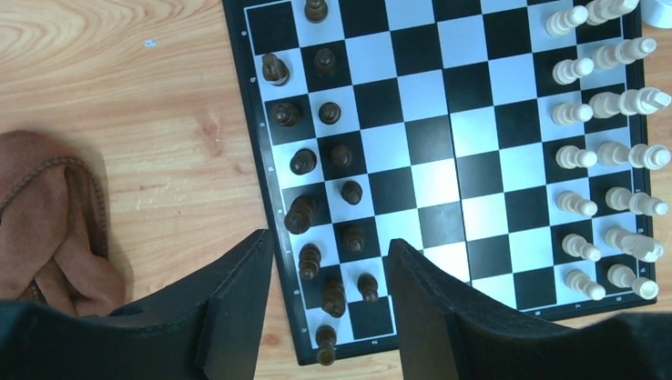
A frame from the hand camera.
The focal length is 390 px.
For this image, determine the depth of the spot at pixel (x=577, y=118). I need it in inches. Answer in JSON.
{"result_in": 10.1}
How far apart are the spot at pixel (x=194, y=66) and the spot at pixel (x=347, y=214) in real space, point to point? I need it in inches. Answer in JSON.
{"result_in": 6.1}
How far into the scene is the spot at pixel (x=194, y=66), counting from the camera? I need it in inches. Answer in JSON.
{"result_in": 11.3}
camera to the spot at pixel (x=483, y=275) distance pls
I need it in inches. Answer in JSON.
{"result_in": 11.7}
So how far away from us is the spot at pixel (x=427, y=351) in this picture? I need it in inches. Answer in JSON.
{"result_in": 3.4}
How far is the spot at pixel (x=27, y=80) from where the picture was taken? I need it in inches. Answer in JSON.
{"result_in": 11.3}
